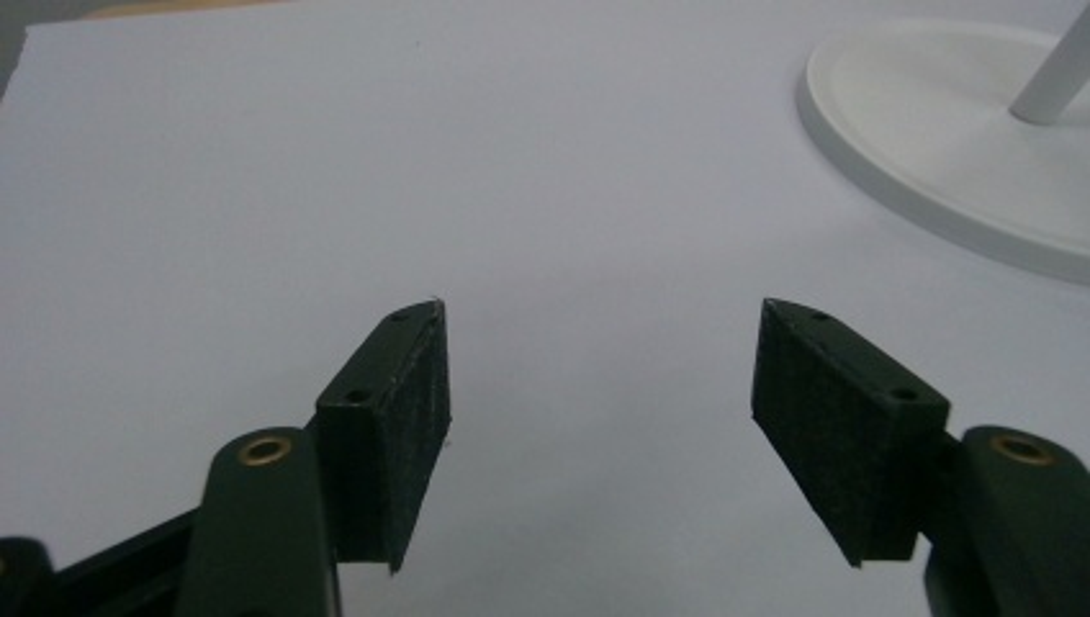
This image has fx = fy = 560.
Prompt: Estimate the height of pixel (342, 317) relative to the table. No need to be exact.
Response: Roughly 0 centimetres

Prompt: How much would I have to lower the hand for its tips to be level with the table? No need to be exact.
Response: Roughly 5 centimetres

